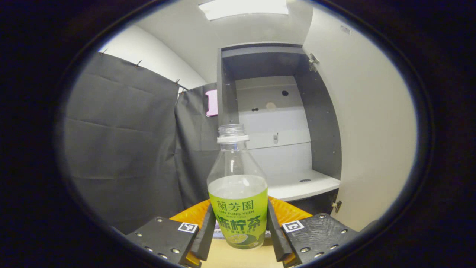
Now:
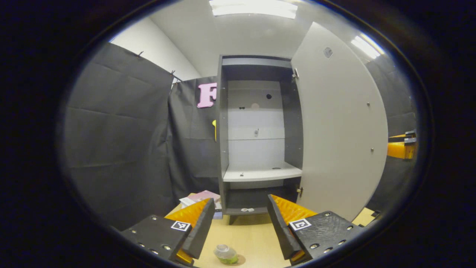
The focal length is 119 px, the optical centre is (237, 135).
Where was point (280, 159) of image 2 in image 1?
[308, 169]
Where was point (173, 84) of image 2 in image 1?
[179, 94]
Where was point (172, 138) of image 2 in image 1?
[181, 151]
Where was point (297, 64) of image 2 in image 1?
[312, 48]
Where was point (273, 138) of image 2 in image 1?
[297, 143]
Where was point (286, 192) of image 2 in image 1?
[317, 208]
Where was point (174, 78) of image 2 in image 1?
[180, 87]
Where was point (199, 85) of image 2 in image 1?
[206, 92]
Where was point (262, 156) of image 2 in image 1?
[286, 166]
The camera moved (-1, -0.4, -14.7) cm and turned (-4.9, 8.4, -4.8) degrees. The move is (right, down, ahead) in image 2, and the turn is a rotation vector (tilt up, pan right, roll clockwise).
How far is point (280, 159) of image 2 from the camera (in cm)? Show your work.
In image 1: (308, 169)
Lens distortion: too large to triangulate
Estimated depth ≈ 75.8 cm
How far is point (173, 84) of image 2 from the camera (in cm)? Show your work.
In image 1: (179, 94)
Lens distortion: too large to triangulate
Estimated depth ≈ 124.5 cm
